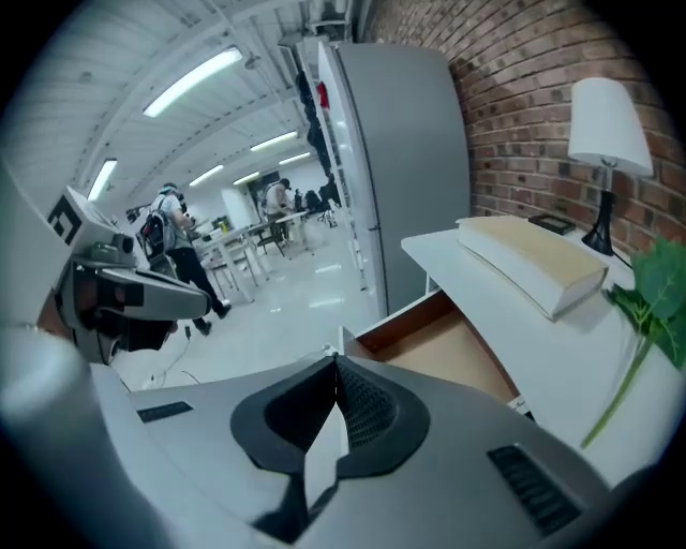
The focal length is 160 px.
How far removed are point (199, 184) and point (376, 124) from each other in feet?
17.553

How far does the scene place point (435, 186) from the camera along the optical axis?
60.7cm

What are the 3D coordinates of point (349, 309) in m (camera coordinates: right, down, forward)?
(0.068, 0.276, 1.278)

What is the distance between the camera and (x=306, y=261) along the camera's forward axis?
234.8 centimetres

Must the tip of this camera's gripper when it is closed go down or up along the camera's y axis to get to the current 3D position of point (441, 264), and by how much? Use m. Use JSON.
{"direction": "up", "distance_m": 0.070}

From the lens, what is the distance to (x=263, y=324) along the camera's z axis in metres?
1.323

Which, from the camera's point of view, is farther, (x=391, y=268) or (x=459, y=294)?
(x=391, y=268)

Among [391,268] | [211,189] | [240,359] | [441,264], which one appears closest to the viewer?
[441,264]

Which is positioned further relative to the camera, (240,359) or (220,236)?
(220,236)

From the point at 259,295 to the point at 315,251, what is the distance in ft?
3.824

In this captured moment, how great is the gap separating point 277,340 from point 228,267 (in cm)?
91.1

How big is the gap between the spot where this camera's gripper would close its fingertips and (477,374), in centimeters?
36.5

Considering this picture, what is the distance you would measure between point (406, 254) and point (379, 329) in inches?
18.60

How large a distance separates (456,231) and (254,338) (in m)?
1.445

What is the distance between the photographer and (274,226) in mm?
2662

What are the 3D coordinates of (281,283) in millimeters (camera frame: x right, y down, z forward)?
(-729, 106, 1900)

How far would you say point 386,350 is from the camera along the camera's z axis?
0.447m

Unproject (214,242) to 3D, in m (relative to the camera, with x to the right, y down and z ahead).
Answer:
(-1.205, -0.305, 1.304)

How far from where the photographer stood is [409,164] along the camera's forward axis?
0.561 m

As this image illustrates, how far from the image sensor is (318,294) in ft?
5.098

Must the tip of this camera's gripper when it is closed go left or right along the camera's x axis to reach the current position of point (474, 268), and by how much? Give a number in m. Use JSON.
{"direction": "right", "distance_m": 0.208}

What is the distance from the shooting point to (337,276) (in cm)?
178.0

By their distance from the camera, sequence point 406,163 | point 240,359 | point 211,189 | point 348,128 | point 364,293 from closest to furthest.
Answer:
point 348,128 < point 406,163 < point 240,359 < point 364,293 < point 211,189

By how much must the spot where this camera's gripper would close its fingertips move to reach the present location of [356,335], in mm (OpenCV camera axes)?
(49, 116, 332)

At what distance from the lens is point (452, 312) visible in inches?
15.39

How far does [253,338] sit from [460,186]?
1.695 metres

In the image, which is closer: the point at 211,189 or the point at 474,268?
the point at 474,268
